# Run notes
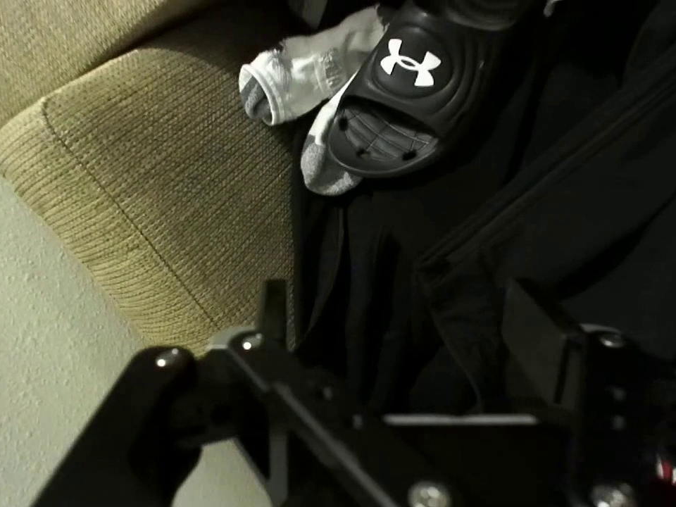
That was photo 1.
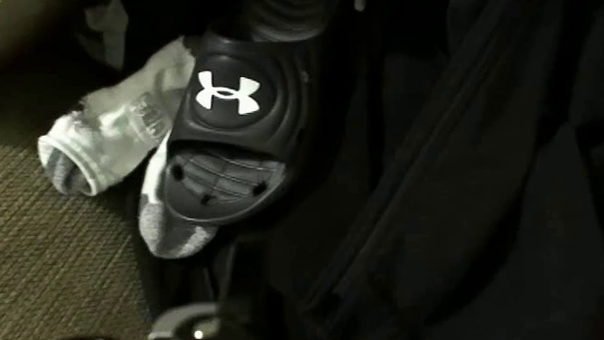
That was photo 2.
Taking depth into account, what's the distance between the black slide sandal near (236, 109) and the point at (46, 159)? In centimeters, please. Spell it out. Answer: sixteen centimetres
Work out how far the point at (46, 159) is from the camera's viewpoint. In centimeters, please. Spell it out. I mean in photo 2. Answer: fifty-three centimetres
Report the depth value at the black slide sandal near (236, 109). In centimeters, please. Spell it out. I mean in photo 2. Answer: fifty centimetres
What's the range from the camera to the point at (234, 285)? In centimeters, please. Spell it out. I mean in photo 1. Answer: forty-nine centimetres
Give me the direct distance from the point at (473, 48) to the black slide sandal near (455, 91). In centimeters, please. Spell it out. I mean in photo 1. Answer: four centimetres
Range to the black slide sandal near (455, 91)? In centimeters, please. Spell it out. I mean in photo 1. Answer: forty-four centimetres
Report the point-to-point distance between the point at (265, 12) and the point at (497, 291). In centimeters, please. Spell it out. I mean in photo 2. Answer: twenty-nine centimetres
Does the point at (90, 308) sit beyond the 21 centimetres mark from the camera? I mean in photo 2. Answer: yes
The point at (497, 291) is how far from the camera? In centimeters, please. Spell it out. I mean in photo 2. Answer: fifty-two centimetres
